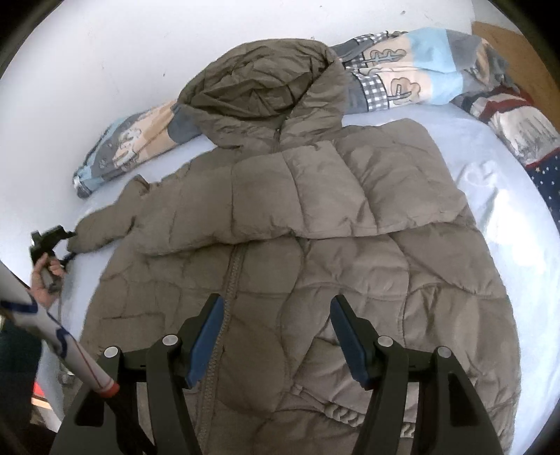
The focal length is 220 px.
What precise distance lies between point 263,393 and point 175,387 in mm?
105

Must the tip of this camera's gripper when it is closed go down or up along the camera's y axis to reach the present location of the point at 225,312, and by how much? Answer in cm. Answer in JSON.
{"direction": "down", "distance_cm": 2.5}

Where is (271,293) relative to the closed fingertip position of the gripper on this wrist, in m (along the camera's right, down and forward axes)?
(-0.006, 0.007, 0.048)

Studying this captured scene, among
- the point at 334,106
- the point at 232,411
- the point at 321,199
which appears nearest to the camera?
the point at 232,411

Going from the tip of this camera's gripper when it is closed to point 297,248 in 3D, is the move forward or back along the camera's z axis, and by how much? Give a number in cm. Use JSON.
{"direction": "forward", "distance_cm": 7.0}

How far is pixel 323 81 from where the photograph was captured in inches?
10.73

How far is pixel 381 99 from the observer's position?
1.243 feet

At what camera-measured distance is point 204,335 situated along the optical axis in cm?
8.1

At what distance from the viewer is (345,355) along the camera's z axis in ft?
0.270

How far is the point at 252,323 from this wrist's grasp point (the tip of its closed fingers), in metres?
0.051

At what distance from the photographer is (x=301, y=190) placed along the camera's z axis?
0.225m

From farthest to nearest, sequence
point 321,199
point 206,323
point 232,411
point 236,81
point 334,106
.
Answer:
point 334,106 → point 236,81 → point 321,199 → point 232,411 → point 206,323

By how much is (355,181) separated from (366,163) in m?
0.029

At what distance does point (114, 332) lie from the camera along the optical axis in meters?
0.193

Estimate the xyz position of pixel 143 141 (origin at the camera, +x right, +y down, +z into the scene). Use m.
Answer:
(-0.429, -0.322, 0.543)

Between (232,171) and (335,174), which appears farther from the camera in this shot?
(232,171)

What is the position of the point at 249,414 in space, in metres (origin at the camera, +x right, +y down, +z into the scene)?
(-0.020, 0.127, 0.121)

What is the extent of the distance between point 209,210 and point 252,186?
2.23 inches

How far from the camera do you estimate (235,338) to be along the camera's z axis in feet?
0.528

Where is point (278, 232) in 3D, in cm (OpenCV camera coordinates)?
(0.1, -0.8, 20.1)

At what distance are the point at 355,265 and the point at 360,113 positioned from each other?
0.422m

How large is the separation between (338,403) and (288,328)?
7.0 centimetres

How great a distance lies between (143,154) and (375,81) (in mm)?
707

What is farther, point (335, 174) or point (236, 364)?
point (335, 174)

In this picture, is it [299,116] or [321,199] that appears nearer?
[321,199]

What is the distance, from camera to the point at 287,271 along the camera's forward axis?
0.186 meters

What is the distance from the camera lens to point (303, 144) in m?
0.337
